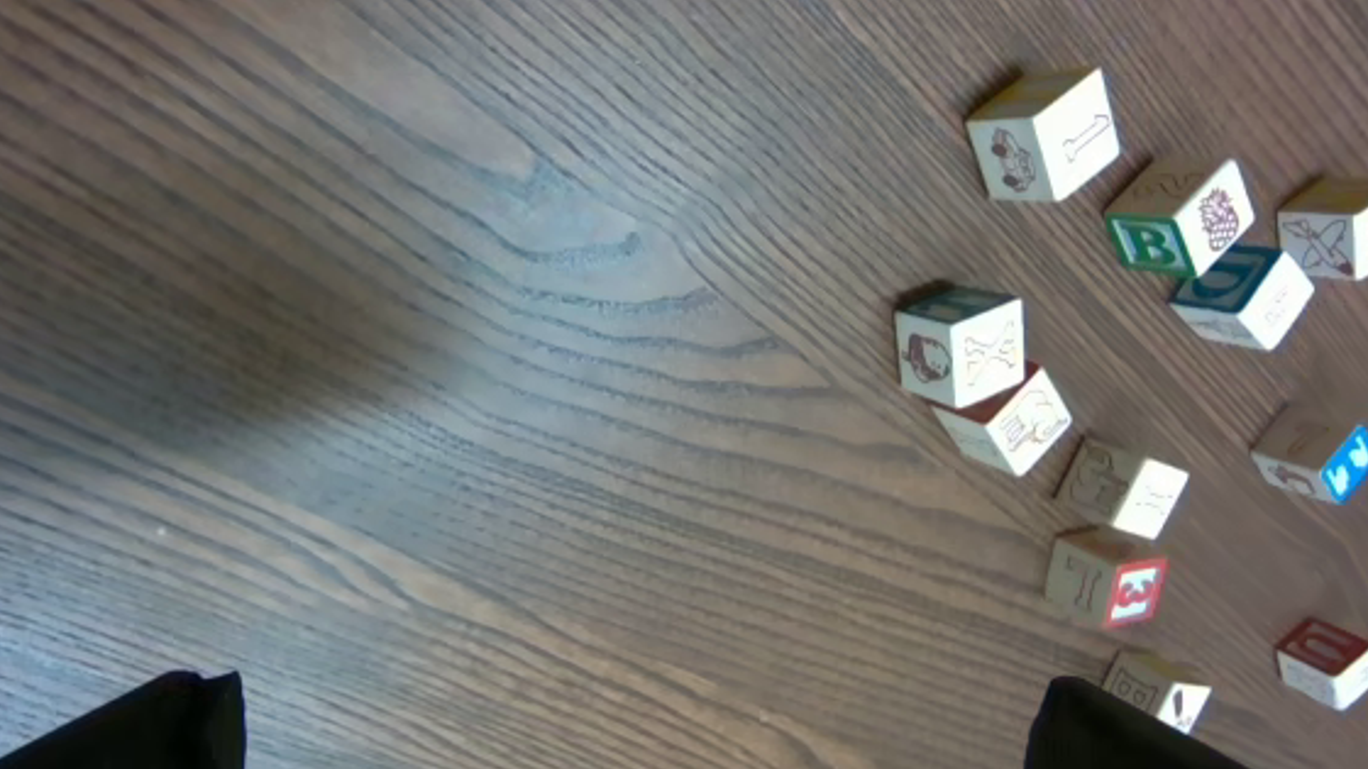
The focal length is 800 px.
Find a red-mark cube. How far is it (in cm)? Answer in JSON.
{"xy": [1327, 662], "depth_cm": 42.9}
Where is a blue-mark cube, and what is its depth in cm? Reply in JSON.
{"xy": [1320, 457], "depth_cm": 35.7}
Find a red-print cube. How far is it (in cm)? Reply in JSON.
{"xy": [1115, 584], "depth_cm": 32.7}
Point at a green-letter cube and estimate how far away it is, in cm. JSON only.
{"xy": [1154, 242], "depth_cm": 29.2}
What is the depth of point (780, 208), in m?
0.255
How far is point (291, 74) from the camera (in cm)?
19.8
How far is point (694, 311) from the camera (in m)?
0.256
